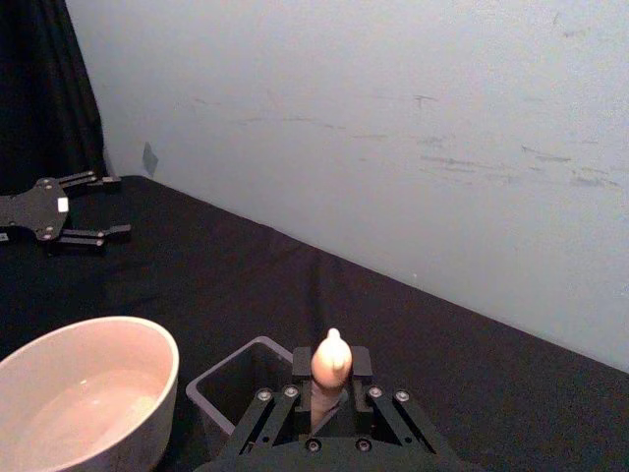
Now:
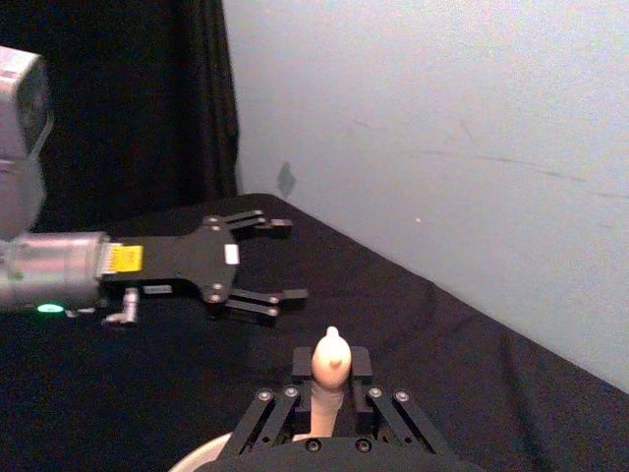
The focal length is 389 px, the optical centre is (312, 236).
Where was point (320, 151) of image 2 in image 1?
[173, 129]
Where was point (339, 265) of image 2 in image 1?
[195, 224]
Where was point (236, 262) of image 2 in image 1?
[66, 209]
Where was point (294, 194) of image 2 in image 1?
[158, 172]
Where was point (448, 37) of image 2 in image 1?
[246, 23]
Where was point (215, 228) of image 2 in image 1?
[48, 187]
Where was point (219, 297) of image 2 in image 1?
[51, 236]
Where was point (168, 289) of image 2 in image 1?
[5, 237]
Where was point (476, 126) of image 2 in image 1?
[276, 94]
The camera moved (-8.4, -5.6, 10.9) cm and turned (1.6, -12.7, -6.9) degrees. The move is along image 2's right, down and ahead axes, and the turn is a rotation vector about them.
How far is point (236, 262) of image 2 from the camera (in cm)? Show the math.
In image 1: (66, 209)
Lens distortion: small
With the camera's turn undone = (66, 209) rotated by (-1.6, 12.7, 6.9) degrees = (177, 201)
Parallax in y = 201 − 262 = -61 px
Pixels from centre = 201 − 236 = -35 px
Depth = (focal length × move down − pixels from centre × move ahead) ÷ parallax = (389 × (-5.6) − (-35) × 10.9) ÷ (-61) = (-2178.4 − (-381.5)) ÷ (-61) = -1796.9 ÷ (-61) = 29.5 cm
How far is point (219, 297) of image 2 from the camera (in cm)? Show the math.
In image 1: (51, 236)
Lens distortion: small
With the camera's turn undone = (51, 236) rotated by (-1.6, 12.7, 6.9) degrees = (162, 223)
Parallax in y = 223 − 297 = -74 px
Pixels from centre = 223 − 236 = -13 px
Depth = (focal length × move down − pixels from centre × move ahead) ÷ parallax = (389 × (-5.6) − (-13) × 10.9) ÷ (-74) = (-2178.4 − (-141.7)) ÷ (-74) = -2036.7 ÷ (-74) = 27.5 cm
